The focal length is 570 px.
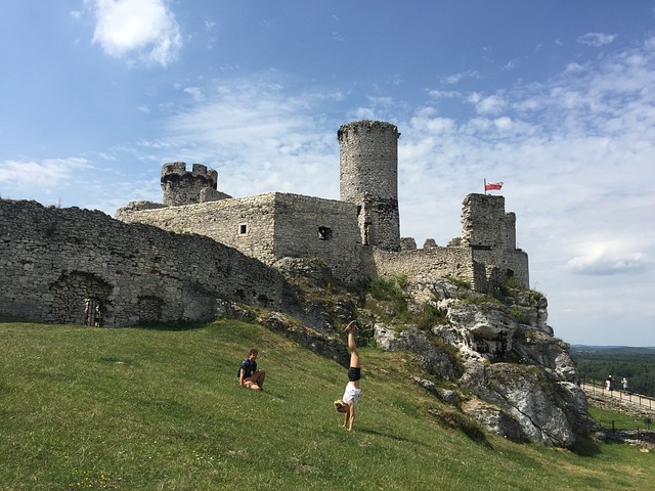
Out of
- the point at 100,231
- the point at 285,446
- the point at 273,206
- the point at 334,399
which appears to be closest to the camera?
the point at 285,446

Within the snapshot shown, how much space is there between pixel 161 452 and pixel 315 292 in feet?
76.0

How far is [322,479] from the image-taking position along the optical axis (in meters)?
10.1

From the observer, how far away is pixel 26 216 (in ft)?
68.6

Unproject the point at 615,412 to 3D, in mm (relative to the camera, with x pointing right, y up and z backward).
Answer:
(23204, -13477, -45781)

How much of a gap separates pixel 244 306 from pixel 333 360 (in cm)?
467

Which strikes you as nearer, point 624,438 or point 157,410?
point 157,410

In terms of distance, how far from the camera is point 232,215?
35.4 metres

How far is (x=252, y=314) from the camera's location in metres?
25.1

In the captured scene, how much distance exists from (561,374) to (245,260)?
19.9 metres

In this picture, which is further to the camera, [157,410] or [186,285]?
[186,285]

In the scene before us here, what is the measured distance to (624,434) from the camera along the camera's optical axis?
3547cm

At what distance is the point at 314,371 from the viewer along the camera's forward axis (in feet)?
69.8

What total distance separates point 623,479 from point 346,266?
18.9 m

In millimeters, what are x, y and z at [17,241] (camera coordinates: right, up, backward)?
(-11216, 130, -20594)

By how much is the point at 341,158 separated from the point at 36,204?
22.3 meters

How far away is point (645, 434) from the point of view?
35.7m

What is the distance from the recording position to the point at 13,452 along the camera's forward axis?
27.7ft

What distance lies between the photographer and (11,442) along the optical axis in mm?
8742

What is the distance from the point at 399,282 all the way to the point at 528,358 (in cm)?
870

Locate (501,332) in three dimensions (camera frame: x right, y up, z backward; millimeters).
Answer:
(9704, -4866, -31609)

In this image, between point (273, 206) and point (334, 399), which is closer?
point (334, 399)

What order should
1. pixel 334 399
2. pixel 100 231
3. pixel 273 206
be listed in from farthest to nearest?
pixel 273 206 > pixel 100 231 > pixel 334 399
